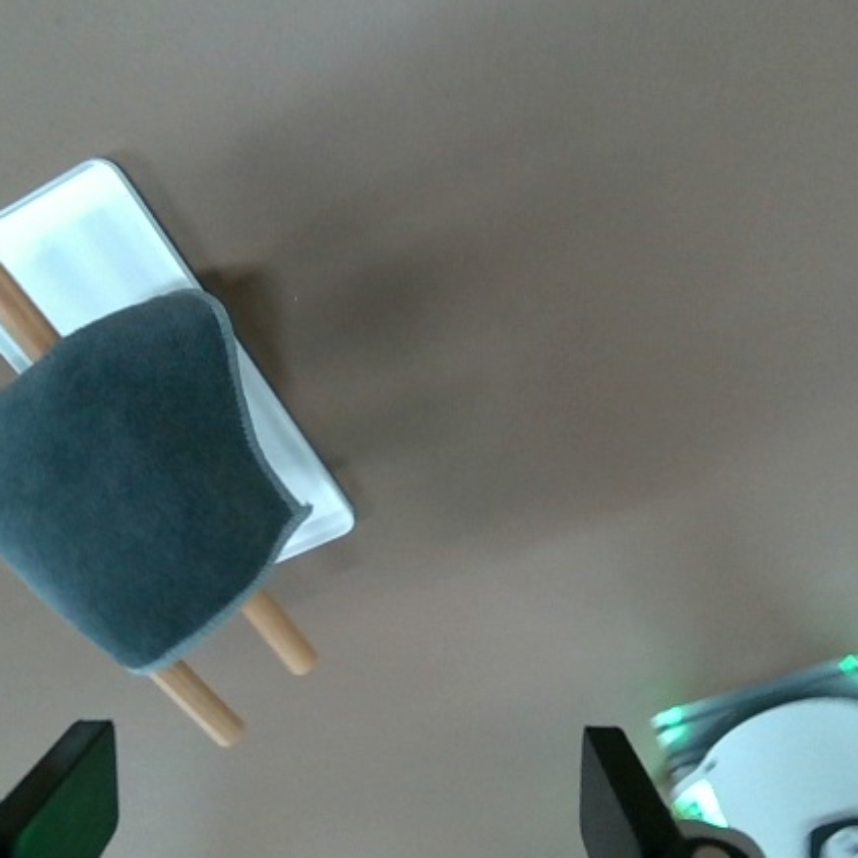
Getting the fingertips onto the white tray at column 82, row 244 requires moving 14.4 cm left, 13.8 cm up and 22.6 cm forward.
